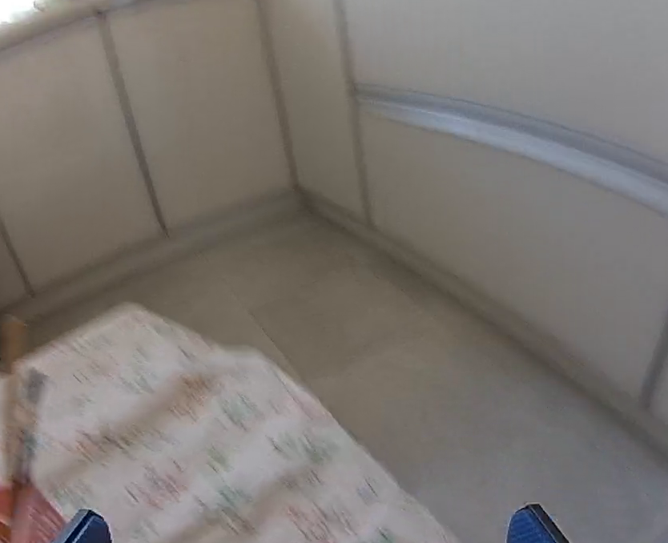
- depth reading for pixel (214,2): 111.7 centimeters
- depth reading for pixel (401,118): 88.8 centimeters
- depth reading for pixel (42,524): 25.4 centimeters
